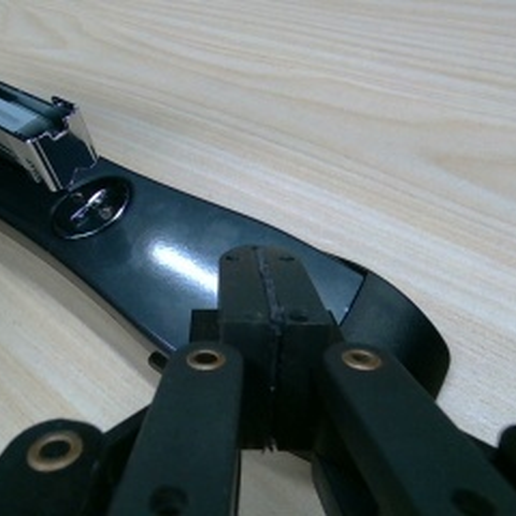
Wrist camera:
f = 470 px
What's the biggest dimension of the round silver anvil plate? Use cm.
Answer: 2.6
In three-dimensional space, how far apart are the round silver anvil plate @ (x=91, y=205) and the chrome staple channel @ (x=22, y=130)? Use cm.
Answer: 2.9
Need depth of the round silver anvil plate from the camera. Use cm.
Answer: 14.5
